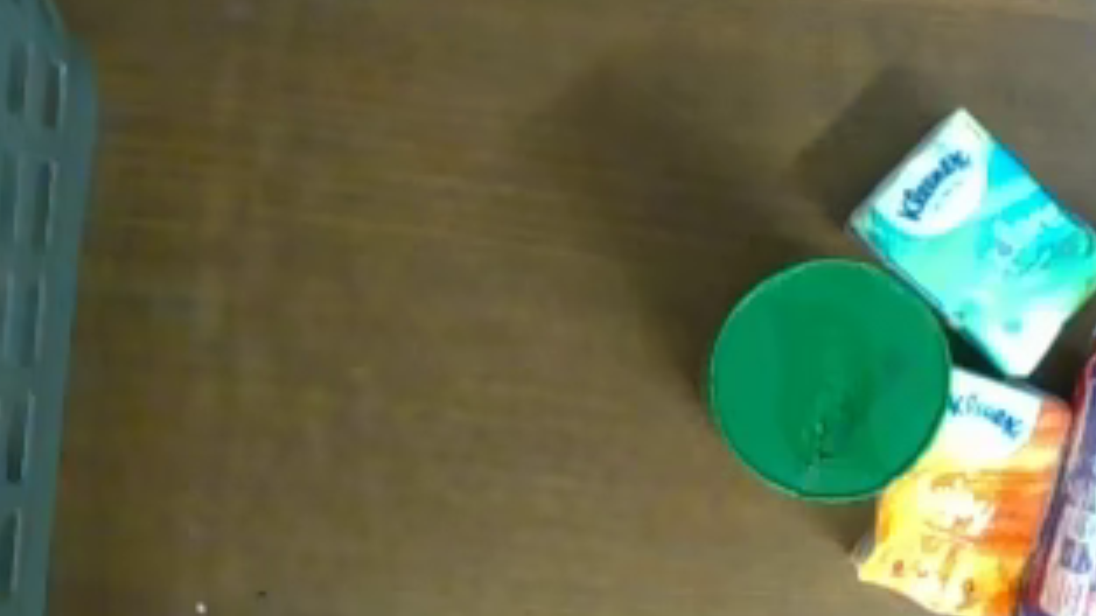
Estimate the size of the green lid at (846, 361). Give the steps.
True size ~ 6.5 cm
Opposite edges: (746, 462), (915, 294)
Apparent size = sqrt((915 - 746)**2 + (462 - 294)**2) = 238 px
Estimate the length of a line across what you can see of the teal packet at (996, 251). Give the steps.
True size ~ 7.0 cm
Opposite edges: (904, 164), (1068, 318)
Apparent size = sqrt((1068 - 904)**2 + (318 - 164)**2) = 225 px
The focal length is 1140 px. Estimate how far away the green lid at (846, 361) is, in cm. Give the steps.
Depth = focal length * true size / apparent size = 1140 * 6.5 / 238 = 31.1 cm
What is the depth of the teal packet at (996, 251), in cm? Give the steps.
Depth = focal length * true size / apparent size = 1140 * 7.0 / 225 = 35.5 cm
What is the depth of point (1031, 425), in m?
0.357
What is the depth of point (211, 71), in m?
0.401
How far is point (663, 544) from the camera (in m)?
0.392
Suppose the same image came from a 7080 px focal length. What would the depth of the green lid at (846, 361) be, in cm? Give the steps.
Depth = focal length * true size / apparent size = 7080 * 6.5 / 238 = 193.4 cm
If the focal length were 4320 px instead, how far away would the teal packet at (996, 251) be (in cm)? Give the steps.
Depth = focal length * true size / apparent size = 4320 * 7.0 / 225 = 134.4 cm
